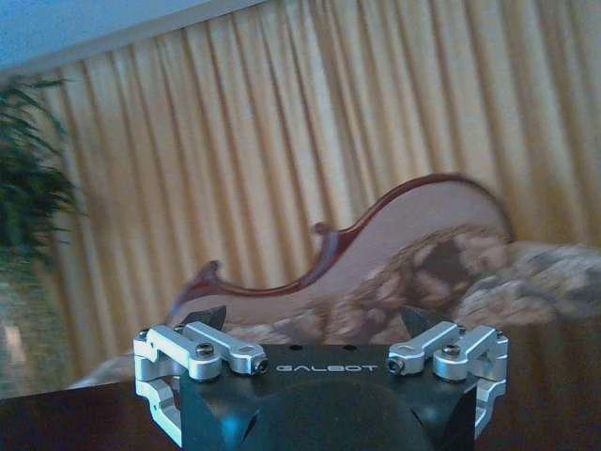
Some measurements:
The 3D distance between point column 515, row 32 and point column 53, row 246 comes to 10.4 ft.
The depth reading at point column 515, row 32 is 6.7 ft.
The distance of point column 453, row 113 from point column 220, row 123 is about 4.6 ft.
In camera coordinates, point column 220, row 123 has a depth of 7.6 ft.
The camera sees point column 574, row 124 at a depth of 6.7 ft.
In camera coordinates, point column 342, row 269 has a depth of 5.5 ft.
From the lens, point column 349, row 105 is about 7.2 ft away.
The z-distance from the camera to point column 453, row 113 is 6.9 ft.
